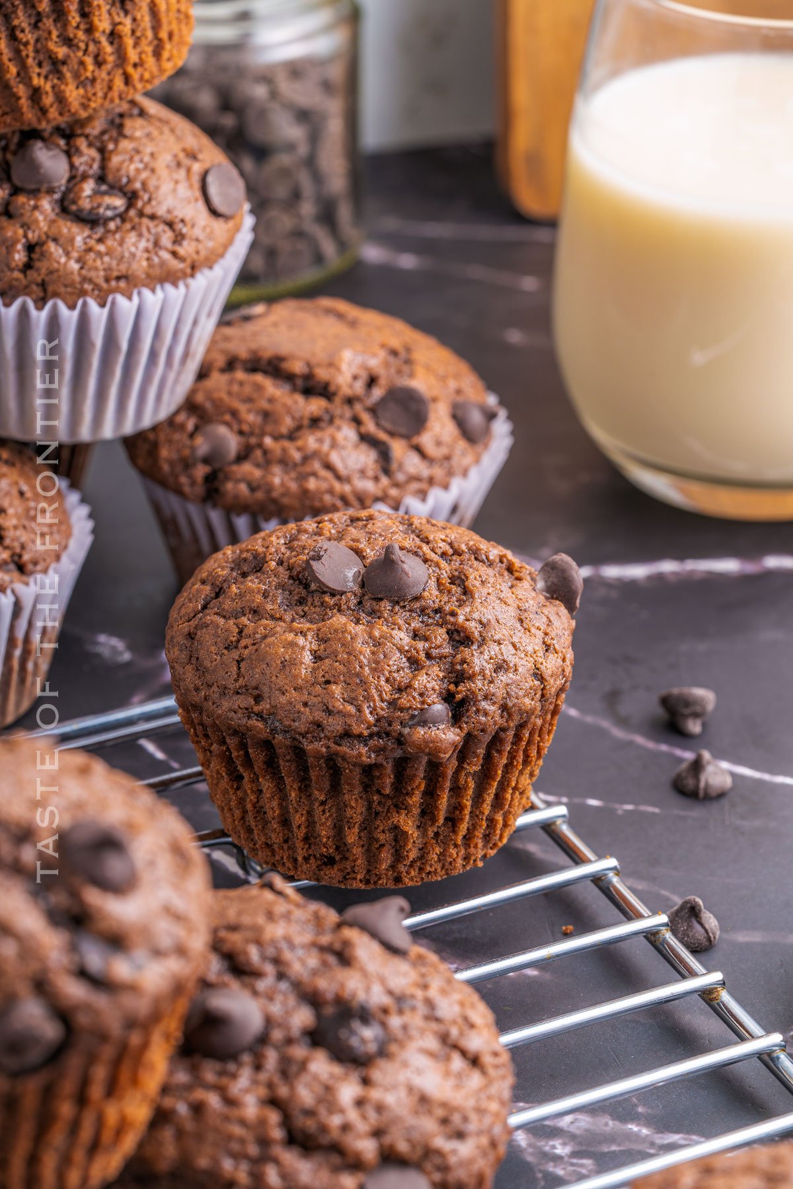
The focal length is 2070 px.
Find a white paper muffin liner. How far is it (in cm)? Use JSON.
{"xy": [230, 529], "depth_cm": 41.0}
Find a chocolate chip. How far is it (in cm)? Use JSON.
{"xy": [223, 1022], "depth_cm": 28.2}
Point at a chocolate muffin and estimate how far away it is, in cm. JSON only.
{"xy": [373, 693], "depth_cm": 33.5}
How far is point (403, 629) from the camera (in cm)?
34.2
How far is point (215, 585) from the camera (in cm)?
35.8
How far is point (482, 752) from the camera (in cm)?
34.6
